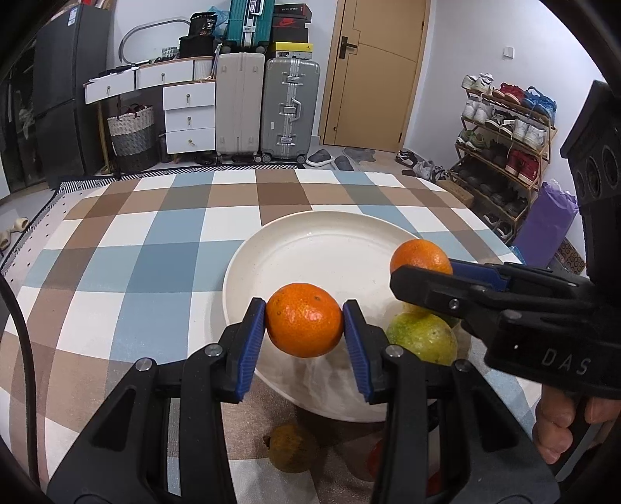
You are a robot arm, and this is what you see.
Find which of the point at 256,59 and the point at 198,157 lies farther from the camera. The point at 198,157.
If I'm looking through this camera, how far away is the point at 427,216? 0.40m.
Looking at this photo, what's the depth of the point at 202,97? 1.37m.
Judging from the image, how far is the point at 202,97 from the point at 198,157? 0.54m.
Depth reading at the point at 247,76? 1.32m.
